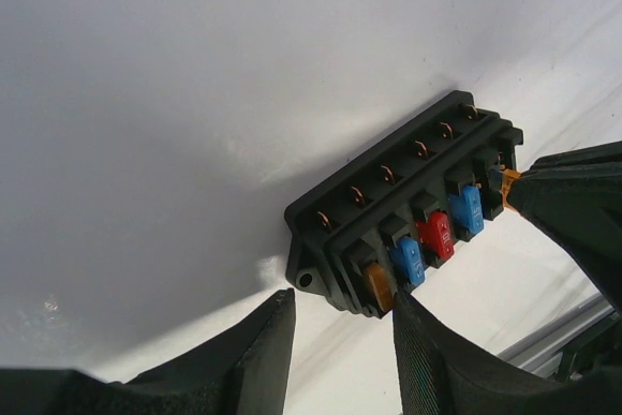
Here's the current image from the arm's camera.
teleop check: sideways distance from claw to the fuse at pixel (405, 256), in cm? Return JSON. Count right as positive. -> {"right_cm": 2.8}
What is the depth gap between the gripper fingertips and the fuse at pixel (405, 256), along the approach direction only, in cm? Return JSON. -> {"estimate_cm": 0.7}
